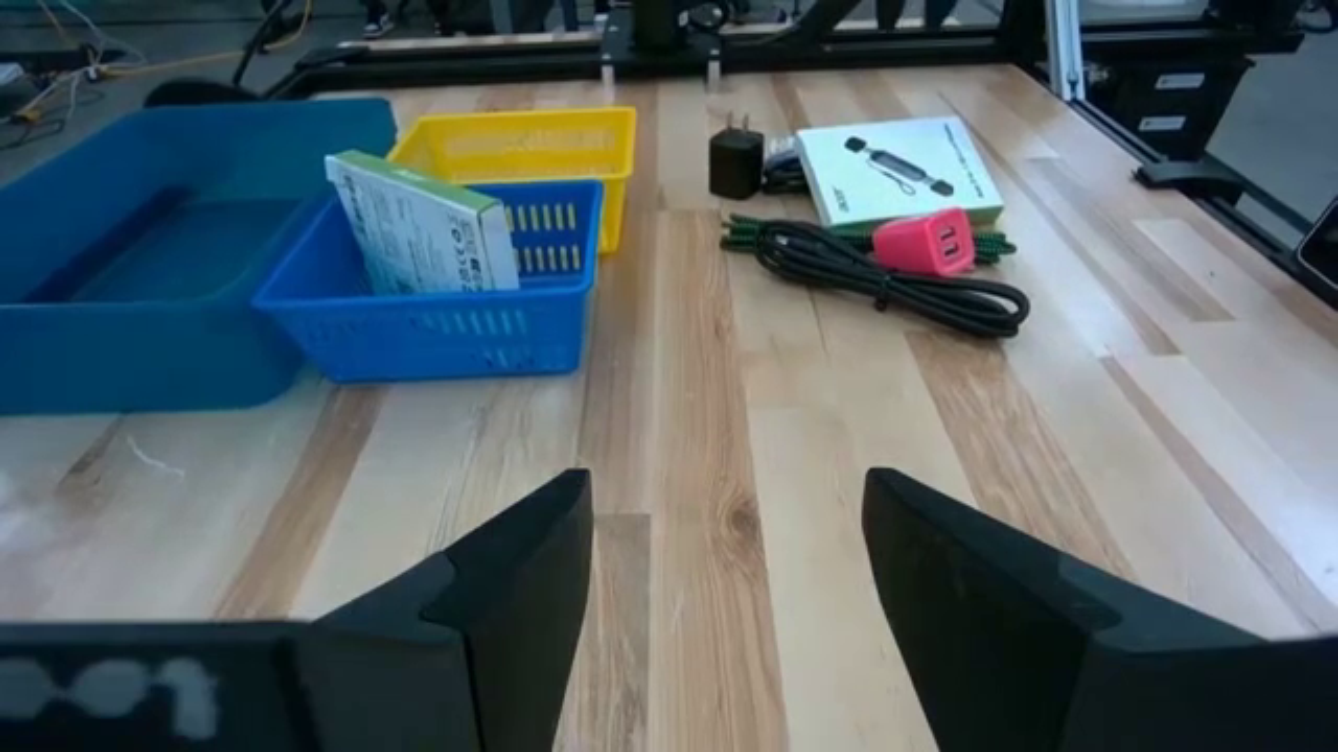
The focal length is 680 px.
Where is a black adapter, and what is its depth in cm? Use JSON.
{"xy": [736, 145], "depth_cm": 46.1}
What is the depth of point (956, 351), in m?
0.35
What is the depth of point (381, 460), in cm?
30.3
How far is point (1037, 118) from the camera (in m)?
0.58
